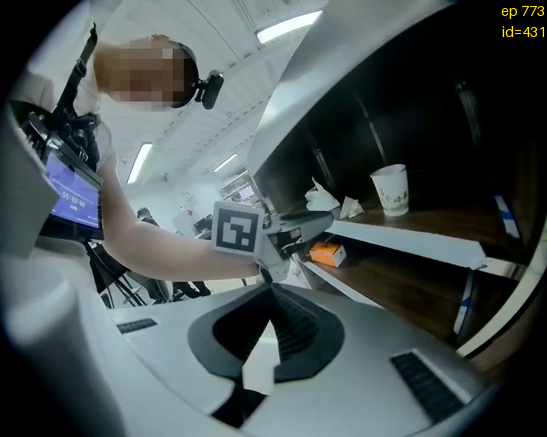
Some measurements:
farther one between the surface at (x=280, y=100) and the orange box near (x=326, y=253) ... The orange box near (x=326, y=253).
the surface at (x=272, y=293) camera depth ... 10 centimetres.
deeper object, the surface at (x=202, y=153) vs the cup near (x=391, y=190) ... The surface at (x=202, y=153).
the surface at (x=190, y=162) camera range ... 339 centimetres.
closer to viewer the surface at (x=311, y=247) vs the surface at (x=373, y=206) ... The surface at (x=373, y=206).
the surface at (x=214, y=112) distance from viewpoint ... 203 centimetres.
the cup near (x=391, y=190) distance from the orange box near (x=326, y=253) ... 42 centimetres.
